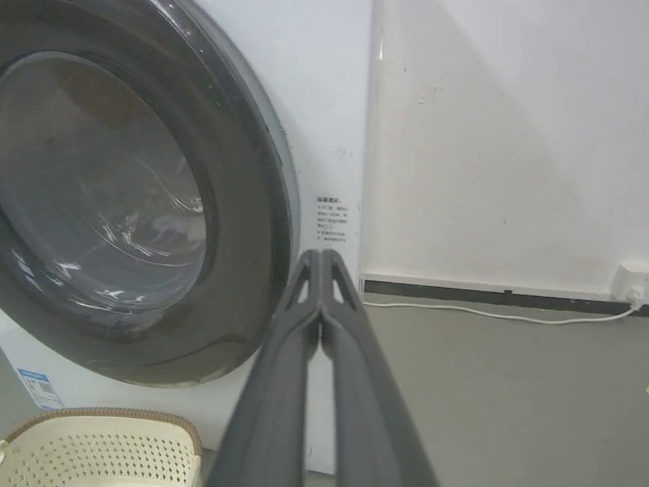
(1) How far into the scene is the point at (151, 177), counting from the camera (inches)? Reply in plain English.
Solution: The depth of the point at (151, 177) is 14.4 in.
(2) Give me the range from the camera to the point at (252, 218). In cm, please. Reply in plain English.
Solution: The point at (252, 218) is at a depth of 27.8 cm.
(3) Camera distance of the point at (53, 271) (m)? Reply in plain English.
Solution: The range from the camera to the point at (53, 271) is 0.427 m.
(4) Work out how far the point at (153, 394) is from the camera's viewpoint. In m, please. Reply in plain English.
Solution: The distance from the camera to the point at (153, 394) is 0.505 m.
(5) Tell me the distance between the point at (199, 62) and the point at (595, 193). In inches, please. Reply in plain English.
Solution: Going straight from the point at (199, 62) to the point at (595, 193) covers 35.6 in.
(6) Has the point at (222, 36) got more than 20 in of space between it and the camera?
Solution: nope
